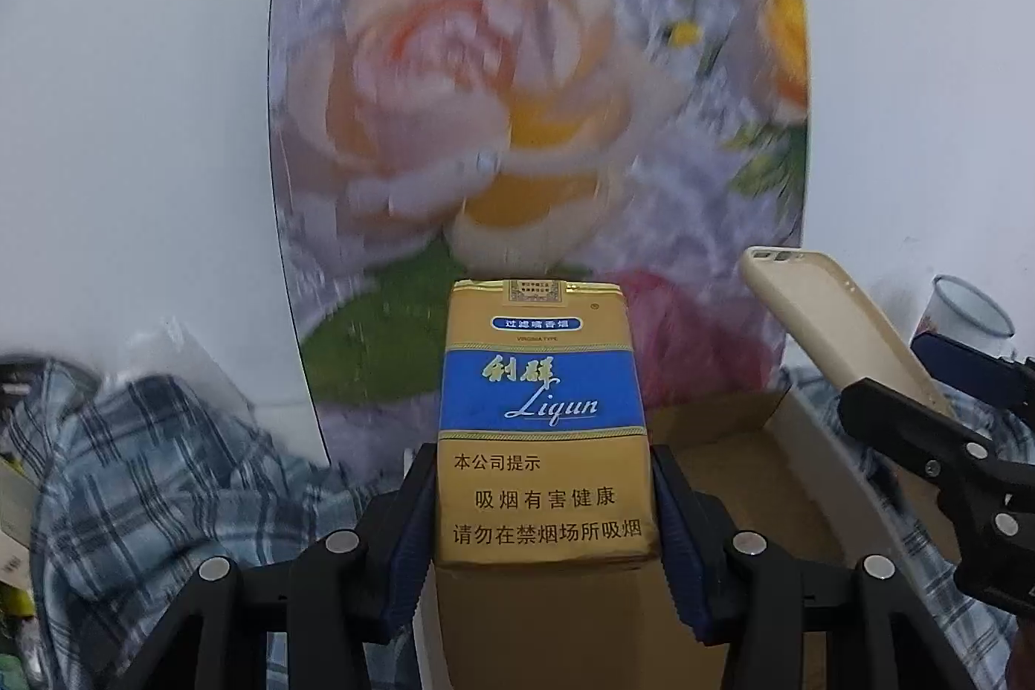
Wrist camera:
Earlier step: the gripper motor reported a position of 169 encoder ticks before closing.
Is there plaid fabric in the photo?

Yes, there is.

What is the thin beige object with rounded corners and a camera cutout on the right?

It is a phone case.

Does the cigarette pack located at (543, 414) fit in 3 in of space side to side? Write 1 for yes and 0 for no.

1

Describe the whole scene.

A black gripper holds a gold and blue pack with Chinese writing above an open cardboard box. Blue plaid fabric lies on both sides, and a panel with a floral print stands against a pale wall behind. On the right, another black gripper is next to a beige phone case, with a clear cup nearby.

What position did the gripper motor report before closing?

169 encoder ticks

